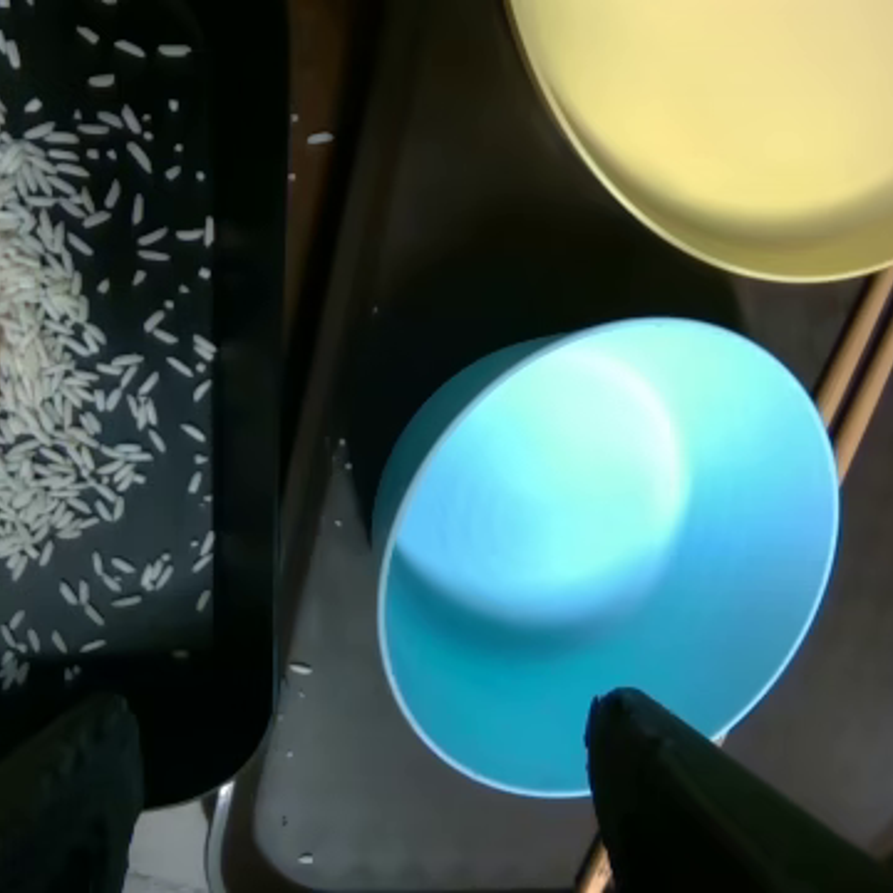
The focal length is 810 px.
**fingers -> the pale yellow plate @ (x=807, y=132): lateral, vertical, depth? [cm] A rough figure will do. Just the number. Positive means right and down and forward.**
12, -5, 16

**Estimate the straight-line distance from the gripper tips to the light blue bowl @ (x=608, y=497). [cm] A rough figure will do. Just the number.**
16

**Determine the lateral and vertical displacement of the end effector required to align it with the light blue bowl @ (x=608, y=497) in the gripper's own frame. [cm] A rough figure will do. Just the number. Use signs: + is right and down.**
7, 4

